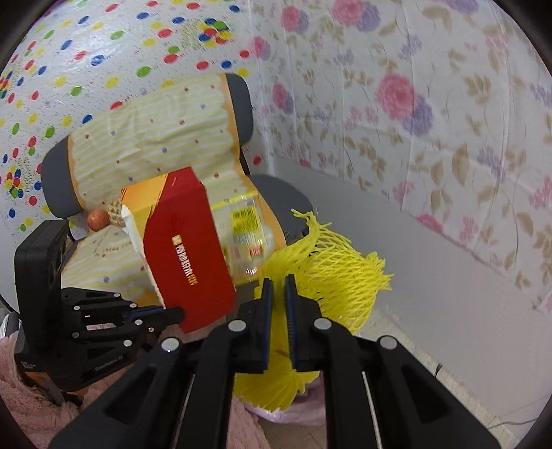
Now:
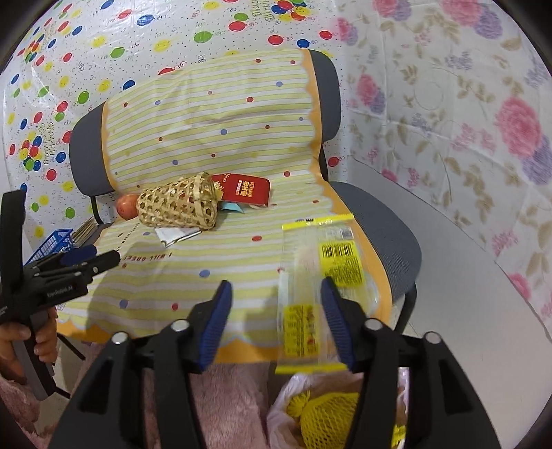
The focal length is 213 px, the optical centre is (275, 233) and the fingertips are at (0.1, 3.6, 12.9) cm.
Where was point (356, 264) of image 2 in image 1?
[255, 219]
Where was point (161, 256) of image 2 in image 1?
[129, 243]
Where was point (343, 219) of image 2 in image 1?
[250, 195]
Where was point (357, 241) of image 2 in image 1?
[257, 206]
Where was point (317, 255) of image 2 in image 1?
[230, 219]
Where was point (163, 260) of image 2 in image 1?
[131, 245]
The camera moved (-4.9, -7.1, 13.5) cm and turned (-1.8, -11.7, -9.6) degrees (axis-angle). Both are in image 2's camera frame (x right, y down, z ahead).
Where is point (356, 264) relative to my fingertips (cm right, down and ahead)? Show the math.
Same point in image 1: (255, 219)
Lens distortion: too large to triangulate
Depth ≈ 23.2 cm
Right of the camera ≈ 9.4 cm
Down from the camera ≈ 3.6 cm
Offset = (right, down, depth) - fingertips = (9.4, 3.6, 23.2) - (0.1, 3.6, 12.9) = (9.3, 0.0, 10.3) cm
Is that point where the fingertips would close? no
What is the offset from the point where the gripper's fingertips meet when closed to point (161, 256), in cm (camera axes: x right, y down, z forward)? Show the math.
Same point in image 1: (129, 243)
Lens distortion: too large to triangulate
Depth ≈ 29.2 cm
Right of the camera ≈ -17.5 cm
Down from the camera ≈ 3.6 cm
Offset = (right, down, depth) - fingertips = (-17.5, 3.6, 29.2) - (0.1, 3.6, 12.9) = (-17.6, 0.0, 16.3) cm
Is that point where the fingertips would close? no
